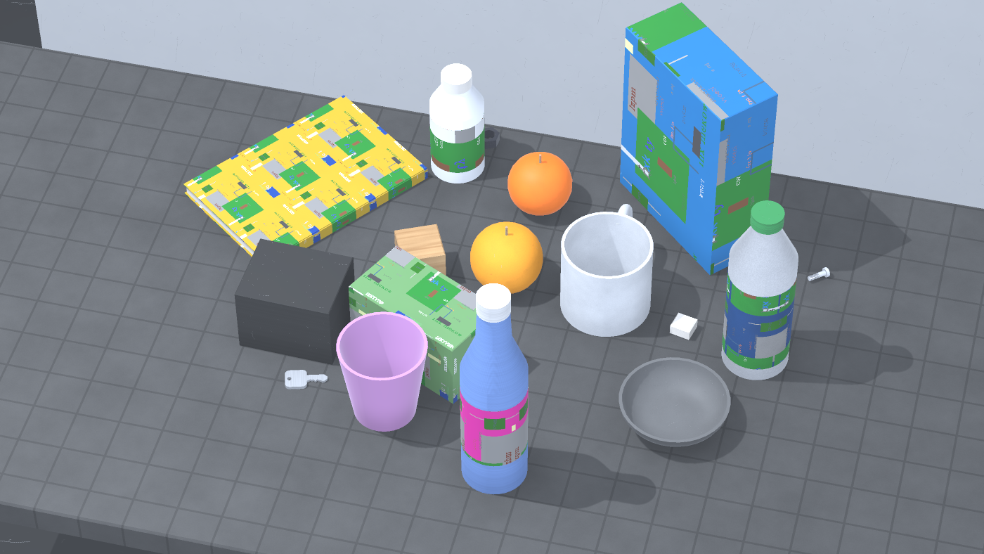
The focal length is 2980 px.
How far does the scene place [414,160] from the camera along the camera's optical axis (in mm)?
2949

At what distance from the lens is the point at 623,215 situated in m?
2.803

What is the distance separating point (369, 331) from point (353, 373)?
0.227ft

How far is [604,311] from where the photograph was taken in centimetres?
278.1

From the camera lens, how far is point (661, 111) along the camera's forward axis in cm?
280.3

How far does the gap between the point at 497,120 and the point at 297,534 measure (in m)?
0.945

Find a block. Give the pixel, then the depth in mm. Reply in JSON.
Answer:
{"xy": [683, 326], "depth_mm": 2799}

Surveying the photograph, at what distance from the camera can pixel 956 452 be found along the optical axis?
270.9 centimetres

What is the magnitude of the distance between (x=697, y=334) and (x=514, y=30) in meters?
0.674

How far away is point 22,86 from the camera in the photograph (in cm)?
304.3

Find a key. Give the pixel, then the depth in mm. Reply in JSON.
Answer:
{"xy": [301, 379], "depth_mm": 2768}

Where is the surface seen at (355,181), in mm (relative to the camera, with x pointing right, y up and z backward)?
(-134, 94, -2930)

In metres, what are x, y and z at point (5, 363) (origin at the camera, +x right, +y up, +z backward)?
(-0.455, -0.081, -2.787)

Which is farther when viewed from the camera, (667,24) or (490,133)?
(490,133)

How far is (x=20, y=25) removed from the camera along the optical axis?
4.294 meters

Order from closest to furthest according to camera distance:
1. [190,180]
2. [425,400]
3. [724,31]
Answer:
[425,400] → [190,180] → [724,31]

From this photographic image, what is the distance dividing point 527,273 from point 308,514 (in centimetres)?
32.7

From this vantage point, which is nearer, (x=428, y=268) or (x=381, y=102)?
(x=428, y=268)

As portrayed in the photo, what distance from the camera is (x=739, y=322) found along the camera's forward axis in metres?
2.721
